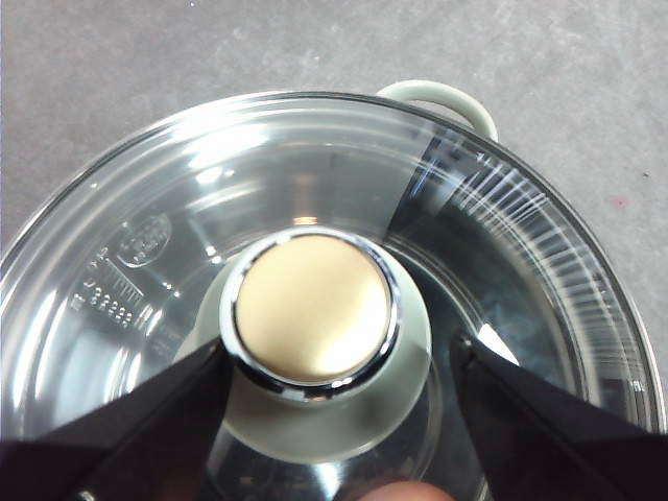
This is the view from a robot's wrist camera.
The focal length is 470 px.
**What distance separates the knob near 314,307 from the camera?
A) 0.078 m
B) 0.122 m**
B

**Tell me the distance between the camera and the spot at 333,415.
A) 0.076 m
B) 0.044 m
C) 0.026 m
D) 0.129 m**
D

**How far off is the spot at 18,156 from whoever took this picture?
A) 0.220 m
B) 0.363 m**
B

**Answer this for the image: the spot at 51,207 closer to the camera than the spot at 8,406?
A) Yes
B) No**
B

